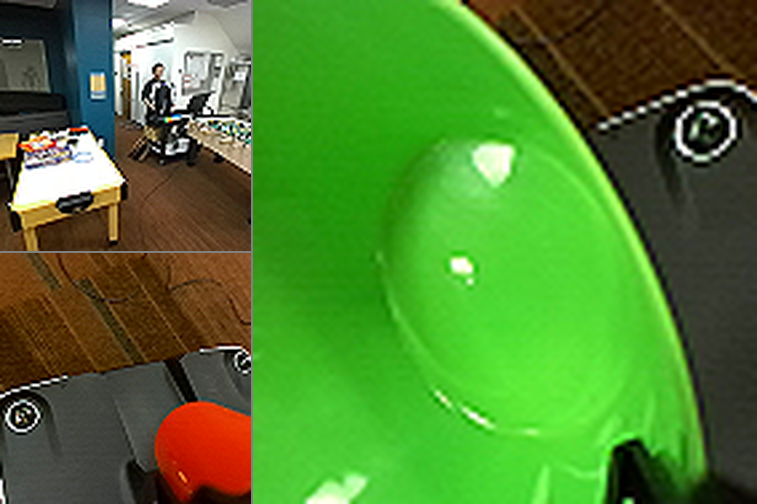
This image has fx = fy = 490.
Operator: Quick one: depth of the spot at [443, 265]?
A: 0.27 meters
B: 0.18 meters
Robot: B
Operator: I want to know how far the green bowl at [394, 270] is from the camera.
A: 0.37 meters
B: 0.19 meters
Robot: B
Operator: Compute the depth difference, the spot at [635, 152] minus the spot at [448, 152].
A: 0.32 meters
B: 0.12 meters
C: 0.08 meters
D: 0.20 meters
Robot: A
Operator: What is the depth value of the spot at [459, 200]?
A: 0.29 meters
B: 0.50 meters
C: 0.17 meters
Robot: C
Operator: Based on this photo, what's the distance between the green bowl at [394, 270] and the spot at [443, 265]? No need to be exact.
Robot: 0.02 meters.
